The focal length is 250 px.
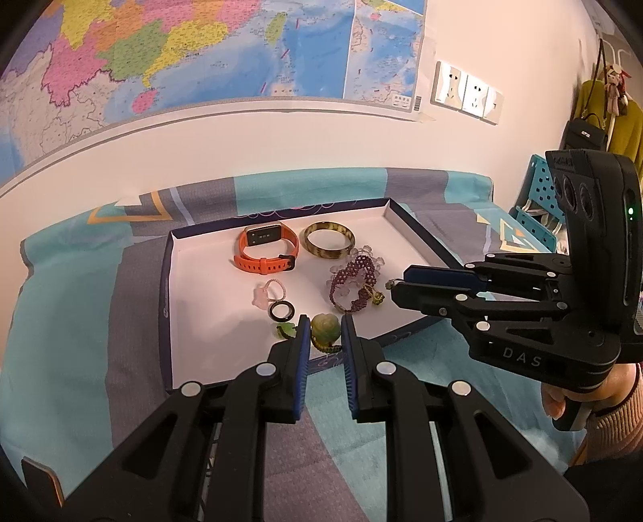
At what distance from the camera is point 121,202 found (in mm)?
255

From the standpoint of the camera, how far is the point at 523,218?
2.232ft

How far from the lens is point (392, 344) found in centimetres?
20.3

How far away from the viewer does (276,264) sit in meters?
0.24

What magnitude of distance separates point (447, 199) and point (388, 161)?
18.6cm

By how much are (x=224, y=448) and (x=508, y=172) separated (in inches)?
33.59

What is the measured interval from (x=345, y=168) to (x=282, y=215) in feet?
0.51

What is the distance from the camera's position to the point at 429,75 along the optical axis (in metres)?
0.31

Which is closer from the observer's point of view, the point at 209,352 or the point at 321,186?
the point at 209,352

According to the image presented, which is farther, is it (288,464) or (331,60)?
(331,60)

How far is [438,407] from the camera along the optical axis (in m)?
0.06

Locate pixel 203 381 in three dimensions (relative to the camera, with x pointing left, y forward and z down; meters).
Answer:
(0.091, 0.155, 0.093)

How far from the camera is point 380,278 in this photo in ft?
0.86

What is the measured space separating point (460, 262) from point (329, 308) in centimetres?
19.7

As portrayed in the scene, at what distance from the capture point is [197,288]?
22.2 centimetres

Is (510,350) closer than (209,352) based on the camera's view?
Yes

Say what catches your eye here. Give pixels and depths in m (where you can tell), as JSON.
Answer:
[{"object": "purple beaded bracelet", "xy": [356, 273]}, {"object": "orange watch", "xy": [265, 248], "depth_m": 0.276}, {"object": "pale green pendant", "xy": [323, 330], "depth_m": 0.119}, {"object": "mottled bangle", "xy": [327, 255]}, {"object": "blue crate", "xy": [535, 209]}, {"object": "black ring", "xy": [282, 320]}]

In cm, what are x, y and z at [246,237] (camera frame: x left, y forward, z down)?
(8.6, 26.3, -2.4)
